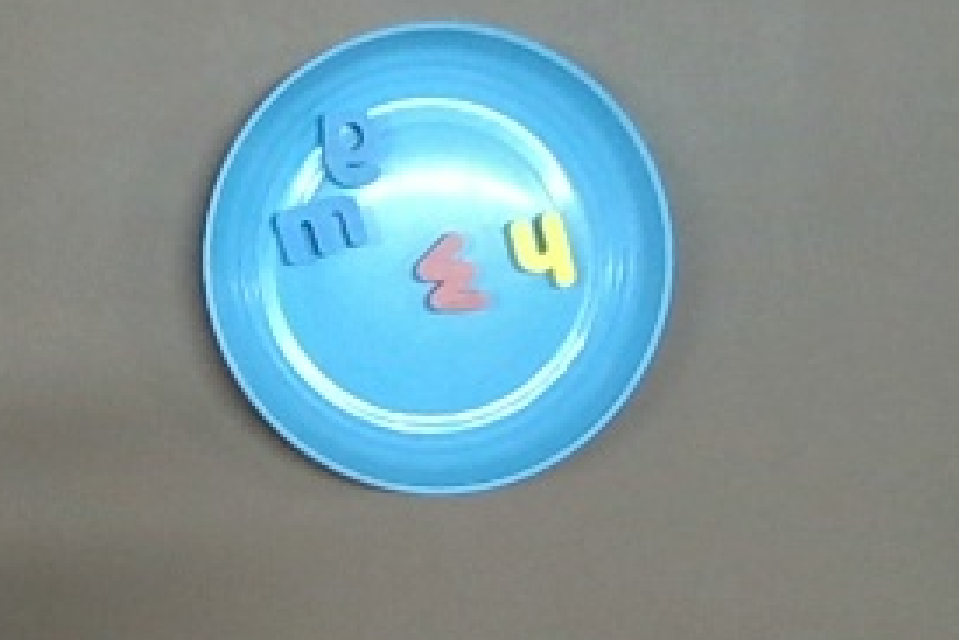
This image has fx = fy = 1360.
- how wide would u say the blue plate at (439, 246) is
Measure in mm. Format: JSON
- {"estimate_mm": 198}
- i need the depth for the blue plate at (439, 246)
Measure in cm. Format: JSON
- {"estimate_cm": 58.3}
